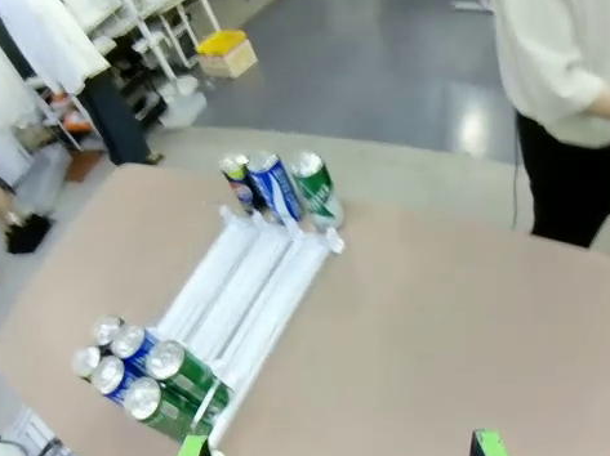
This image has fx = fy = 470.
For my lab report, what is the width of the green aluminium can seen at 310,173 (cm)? Looks like 4.8 cm.
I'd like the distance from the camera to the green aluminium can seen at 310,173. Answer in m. The depth is 0.647 m.
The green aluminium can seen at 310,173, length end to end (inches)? Best guess, 5.1 in.
